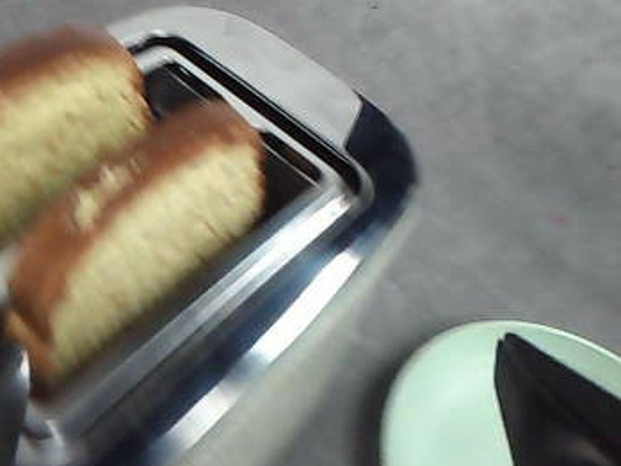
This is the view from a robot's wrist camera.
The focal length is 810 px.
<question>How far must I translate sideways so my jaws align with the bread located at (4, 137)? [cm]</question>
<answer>Left by 8.6 cm</answer>
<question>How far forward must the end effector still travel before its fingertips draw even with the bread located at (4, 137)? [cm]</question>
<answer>Around 14.7 cm</answer>
